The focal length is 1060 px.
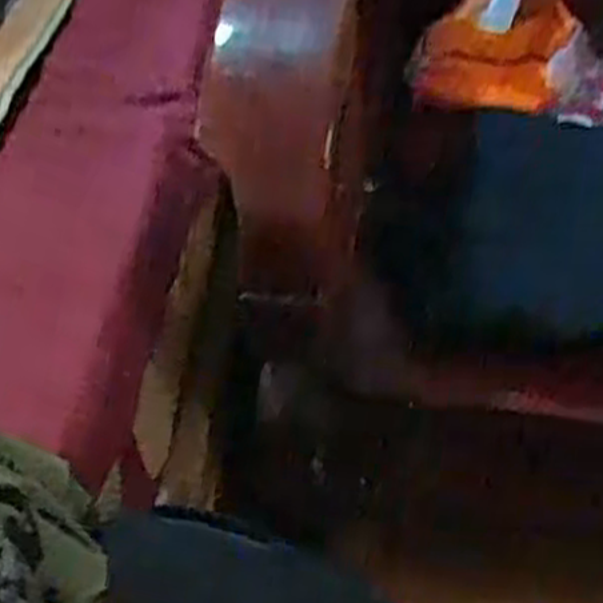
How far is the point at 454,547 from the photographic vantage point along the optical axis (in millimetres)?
780

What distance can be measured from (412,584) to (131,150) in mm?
391

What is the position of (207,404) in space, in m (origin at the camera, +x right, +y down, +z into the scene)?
(-0.064, 0.071, 0.712)

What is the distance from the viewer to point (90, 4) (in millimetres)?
725

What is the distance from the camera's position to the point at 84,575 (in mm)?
419

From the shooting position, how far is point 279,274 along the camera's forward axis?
69.3cm

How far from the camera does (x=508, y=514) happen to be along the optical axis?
0.746 metres

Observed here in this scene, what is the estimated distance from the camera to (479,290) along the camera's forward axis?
70.8cm

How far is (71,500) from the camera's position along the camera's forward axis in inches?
17.77

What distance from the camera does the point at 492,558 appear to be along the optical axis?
0.782 m

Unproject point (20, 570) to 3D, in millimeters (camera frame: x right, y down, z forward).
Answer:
(-103, 99, 373)

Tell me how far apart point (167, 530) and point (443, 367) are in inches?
10.79

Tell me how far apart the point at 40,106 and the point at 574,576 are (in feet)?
1.647

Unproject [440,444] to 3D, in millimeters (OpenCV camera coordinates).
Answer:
(91, 95, 699)

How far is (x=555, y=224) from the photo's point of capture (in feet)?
2.325
